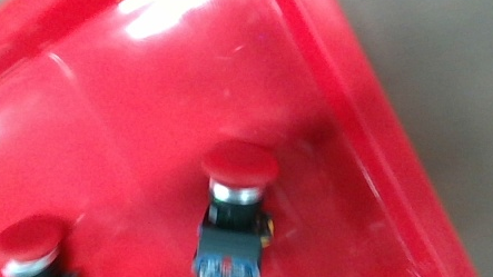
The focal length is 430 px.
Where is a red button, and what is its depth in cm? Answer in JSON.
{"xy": [239, 164], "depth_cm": 22.4}
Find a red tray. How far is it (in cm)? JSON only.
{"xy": [189, 29], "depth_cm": 22.4}
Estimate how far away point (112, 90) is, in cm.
24.0
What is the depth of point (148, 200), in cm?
25.8
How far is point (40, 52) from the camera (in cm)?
23.8
